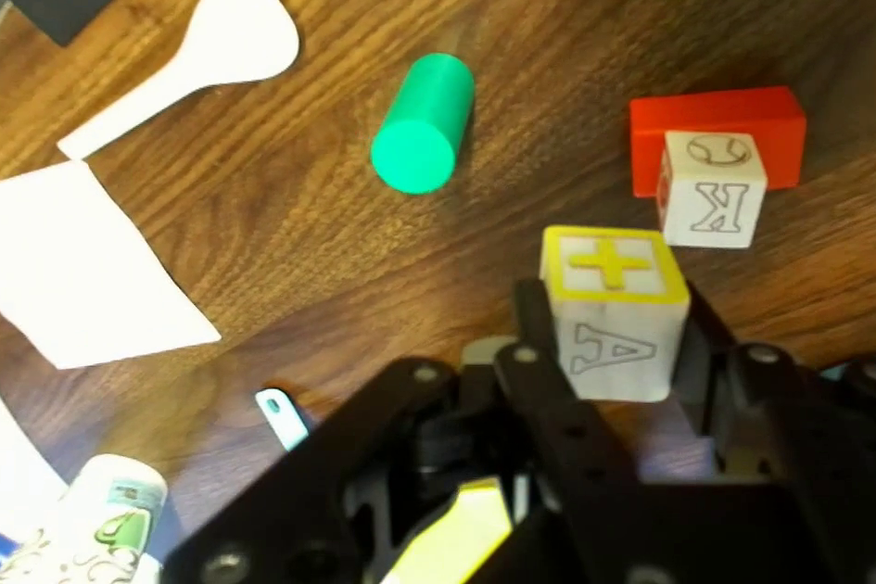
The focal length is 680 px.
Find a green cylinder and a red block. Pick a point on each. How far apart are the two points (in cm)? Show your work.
Green cylinder: pixel (426, 120), depth ≈ 22.4 cm
Red block: pixel (715, 113), depth ≈ 24.8 cm
Difference across the image ≈ 10.4 cm
Depth difference = 24.8 - 22.4 = 2.4 cm
Straight-line distance = sqrt(difference across the image^2 + depth difference^2) = sqrt(10.4^2 + 2.4^2) = 10.7 cm
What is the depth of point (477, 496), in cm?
43.5
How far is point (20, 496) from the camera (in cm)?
113.0
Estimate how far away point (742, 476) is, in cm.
11.3
